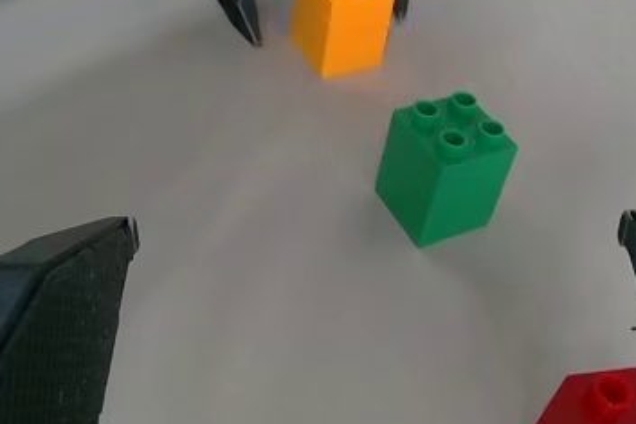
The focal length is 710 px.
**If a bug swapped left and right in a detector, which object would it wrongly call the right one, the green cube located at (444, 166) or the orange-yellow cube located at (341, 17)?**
the orange-yellow cube

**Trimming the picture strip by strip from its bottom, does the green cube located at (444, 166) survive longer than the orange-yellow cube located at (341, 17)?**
no

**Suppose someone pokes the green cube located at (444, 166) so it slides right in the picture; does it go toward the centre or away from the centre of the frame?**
away from the centre

